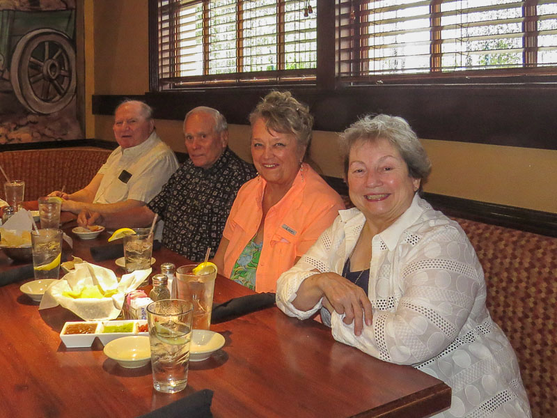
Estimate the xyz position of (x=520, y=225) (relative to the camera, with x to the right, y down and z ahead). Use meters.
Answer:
(0.83, 0.06, 2.08)

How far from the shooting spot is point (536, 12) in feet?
6.84

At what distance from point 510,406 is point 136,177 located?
2.51 m

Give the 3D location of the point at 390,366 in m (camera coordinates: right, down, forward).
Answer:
(0.24, 0.34, 1.29)

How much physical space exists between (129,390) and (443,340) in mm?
724

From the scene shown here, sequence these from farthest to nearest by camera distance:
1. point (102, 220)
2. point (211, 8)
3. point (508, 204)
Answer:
point (211, 8)
point (102, 220)
point (508, 204)

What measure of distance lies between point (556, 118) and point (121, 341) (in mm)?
1504

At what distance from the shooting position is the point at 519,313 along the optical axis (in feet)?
5.87

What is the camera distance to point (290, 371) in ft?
4.07

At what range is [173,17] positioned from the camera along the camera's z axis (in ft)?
13.8

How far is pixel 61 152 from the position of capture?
4629 mm

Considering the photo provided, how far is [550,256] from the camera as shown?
1.73 metres

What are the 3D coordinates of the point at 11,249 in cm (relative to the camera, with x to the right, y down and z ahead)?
(-91, 14, 206)

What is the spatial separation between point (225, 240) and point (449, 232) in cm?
116

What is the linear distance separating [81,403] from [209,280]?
0.44 m

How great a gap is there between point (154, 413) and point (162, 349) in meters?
0.16

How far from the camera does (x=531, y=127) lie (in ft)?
6.68

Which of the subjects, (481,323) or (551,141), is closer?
(481,323)

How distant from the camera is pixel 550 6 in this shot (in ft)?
6.70

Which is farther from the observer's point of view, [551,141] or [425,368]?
[551,141]

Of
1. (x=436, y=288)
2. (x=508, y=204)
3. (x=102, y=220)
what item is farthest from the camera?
(x=102, y=220)

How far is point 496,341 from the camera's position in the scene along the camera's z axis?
5.35 feet

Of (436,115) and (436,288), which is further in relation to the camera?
(436,115)
